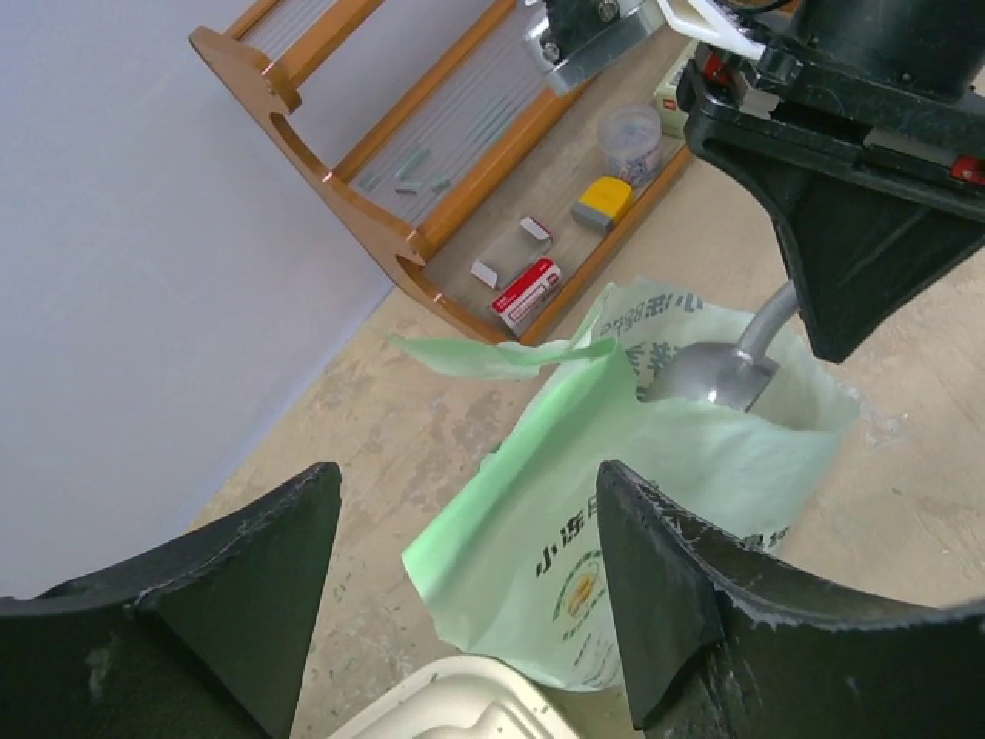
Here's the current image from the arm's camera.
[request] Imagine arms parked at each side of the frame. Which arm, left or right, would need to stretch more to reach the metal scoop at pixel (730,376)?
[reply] Left.
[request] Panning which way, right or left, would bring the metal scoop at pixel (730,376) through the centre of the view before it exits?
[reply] Right.
